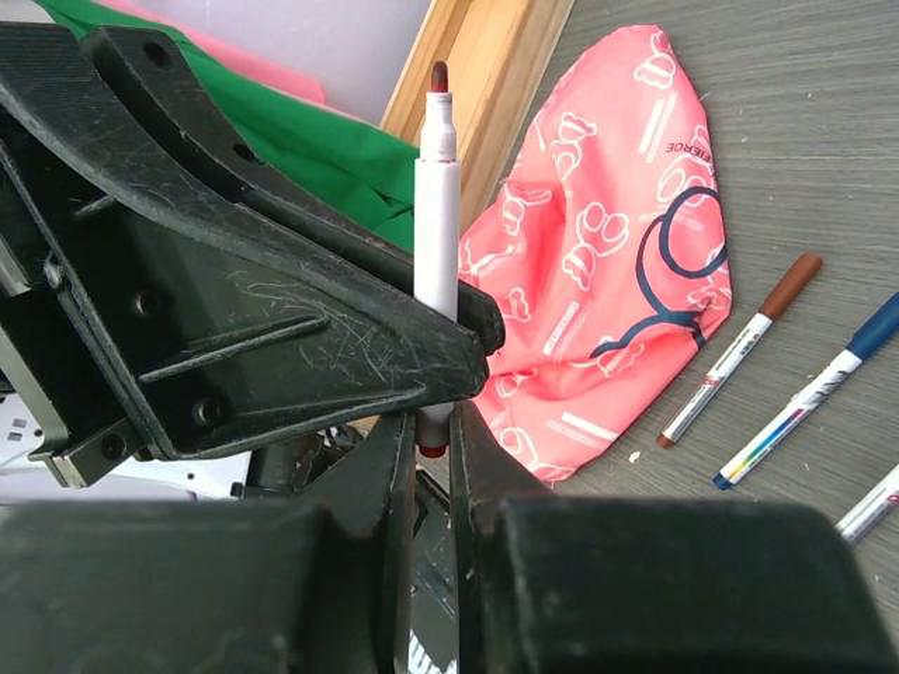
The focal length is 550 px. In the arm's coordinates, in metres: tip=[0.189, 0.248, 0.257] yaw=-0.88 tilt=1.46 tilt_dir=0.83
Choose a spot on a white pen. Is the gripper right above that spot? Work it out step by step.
White pen: pixel (438, 169)
Going straight down, the gripper lands at: (433, 409)
Gap right in the image ≈ 0.051 m
Gap up in the image ≈ 0.020 m
Image right, in the arm's axes = (cos(yaw), sin(yaw)) = (cos(-0.88), sin(-0.88)) = (0.637, -0.771)
Image up, in the arm's axes = (-sin(yaw), cos(yaw)) = (0.771, 0.637)
Move = gap right * image right + gap up * image up = 0.051 * (0.637, -0.771) + 0.020 * (0.771, 0.637) = (0.048, -0.027) m
Goal = tip + move = (0.189, 0.248) + (0.048, -0.027) = (0.237, 0.221) m
Distance to move = sqrt(0.048^2 + (-0.027)^2) = 0.055 m
Lined up (within 0.02 m)? 0.055 >= 0.02, so no
